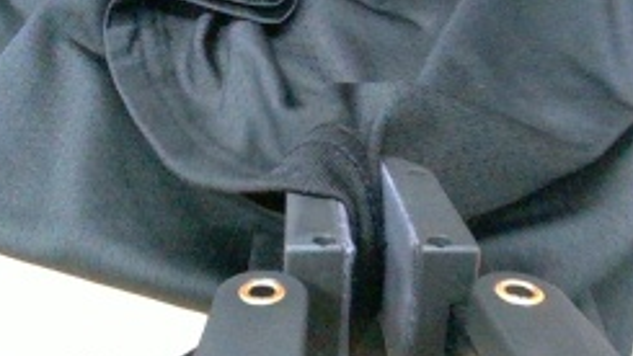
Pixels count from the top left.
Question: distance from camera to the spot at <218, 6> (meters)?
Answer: About 0.172 meters

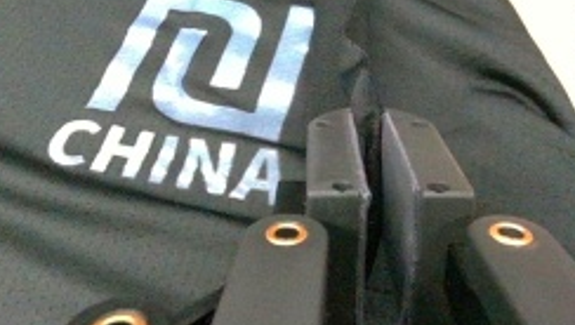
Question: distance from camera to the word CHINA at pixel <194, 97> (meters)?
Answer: About 0.168 meters

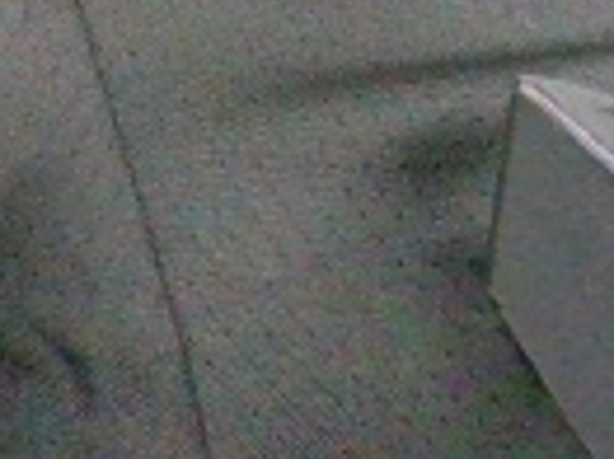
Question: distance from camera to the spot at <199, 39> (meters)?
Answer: About 0.120 meters

